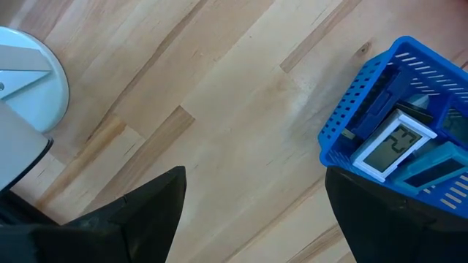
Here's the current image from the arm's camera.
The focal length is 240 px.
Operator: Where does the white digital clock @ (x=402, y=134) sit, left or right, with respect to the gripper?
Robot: Right.
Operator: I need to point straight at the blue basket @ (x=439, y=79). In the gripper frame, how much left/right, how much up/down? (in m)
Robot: Right by 0.158 m and up by 0.032 m.
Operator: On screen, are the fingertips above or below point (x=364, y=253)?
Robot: Above.
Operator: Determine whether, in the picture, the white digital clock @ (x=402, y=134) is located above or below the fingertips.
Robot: Above.
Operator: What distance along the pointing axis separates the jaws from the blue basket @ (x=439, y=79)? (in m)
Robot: 0.102 m.
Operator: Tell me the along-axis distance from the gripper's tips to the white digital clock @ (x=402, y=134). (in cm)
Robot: 9.7 cm.
